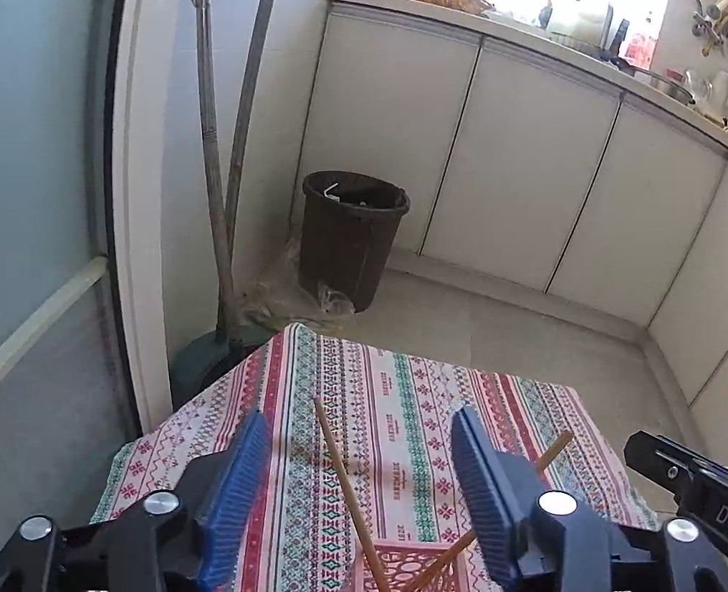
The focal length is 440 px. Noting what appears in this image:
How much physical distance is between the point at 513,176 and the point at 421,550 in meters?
1.039

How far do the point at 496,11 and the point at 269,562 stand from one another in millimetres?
1741

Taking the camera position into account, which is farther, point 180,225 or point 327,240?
point 327,240

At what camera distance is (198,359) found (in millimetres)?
752

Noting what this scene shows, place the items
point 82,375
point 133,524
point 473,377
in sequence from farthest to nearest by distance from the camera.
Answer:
point 473,377
point 82,375
point 133,524

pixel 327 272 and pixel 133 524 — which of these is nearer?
pixel 133 524

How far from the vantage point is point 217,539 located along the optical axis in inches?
2.90

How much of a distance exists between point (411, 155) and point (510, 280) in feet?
1.542

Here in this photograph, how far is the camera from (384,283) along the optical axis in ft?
4.156

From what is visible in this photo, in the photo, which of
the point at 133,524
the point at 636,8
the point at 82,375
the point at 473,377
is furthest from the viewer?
the point at 636,8

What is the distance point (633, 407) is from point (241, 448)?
48.45 inches

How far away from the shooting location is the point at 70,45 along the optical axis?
0.204 metres

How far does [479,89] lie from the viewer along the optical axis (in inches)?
39.78

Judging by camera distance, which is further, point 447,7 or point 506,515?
point 447,7

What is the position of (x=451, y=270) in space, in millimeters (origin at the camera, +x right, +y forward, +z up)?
(257, 1289, 75)

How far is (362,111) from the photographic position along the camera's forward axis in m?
1.097

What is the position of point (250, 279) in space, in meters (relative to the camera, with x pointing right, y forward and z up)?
(-0.273, 1.043, 0.041)

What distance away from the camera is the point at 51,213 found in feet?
0.805

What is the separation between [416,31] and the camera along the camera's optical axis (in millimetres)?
966

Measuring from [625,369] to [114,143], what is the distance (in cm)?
136.7

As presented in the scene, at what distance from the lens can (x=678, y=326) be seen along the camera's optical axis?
107.3cm

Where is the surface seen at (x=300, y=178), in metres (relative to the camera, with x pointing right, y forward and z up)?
(-0.180, 1.221, 0.335)
